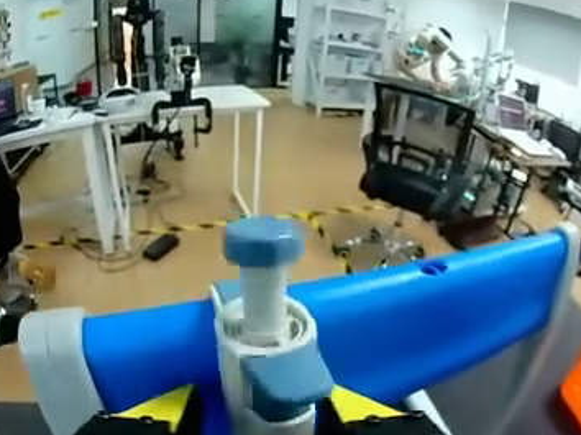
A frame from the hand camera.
Estimate the distance from the camera to the surface at <214, 91>. Give it in centimeters.
~178cm
whats closer to the camera the surface at <76, 13> or the surface at <250, 33>
the surface at <76, 13>
I need the depth offset of the surface at <123, 13> relative to the surface at <127, 375>, please. Give it in centimeters.
~208cm
Are the camera and the surface at <371, 41> more than 630cm apart? Return a boolean.
false
